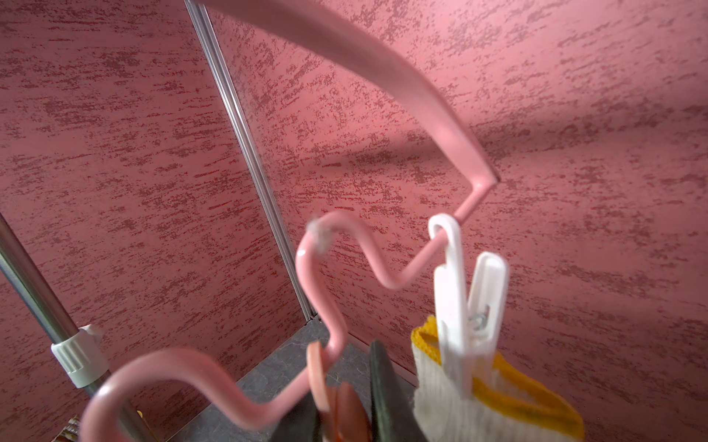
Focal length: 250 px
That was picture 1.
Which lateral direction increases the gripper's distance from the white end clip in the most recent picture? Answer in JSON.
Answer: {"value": "left"}
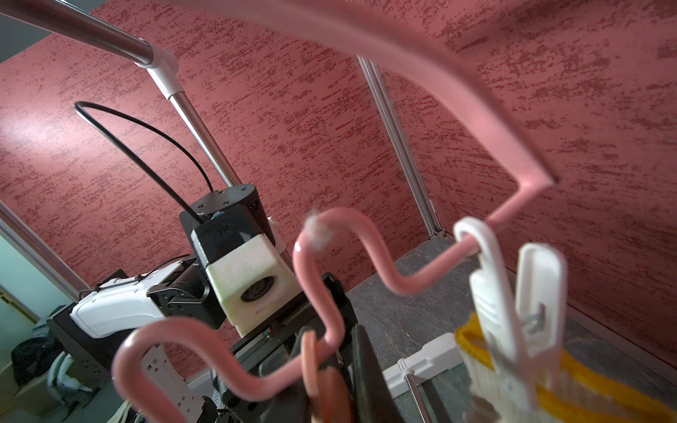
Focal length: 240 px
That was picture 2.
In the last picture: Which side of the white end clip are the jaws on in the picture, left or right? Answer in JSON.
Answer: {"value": "left"}
